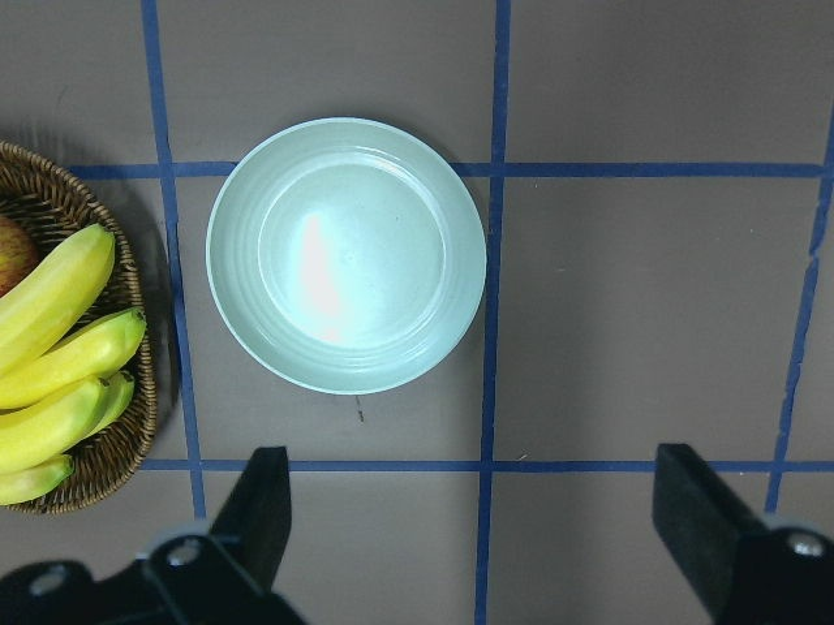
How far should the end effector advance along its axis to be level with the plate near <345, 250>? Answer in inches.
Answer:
about 11.7 inches
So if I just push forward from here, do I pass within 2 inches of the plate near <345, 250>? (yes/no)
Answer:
no
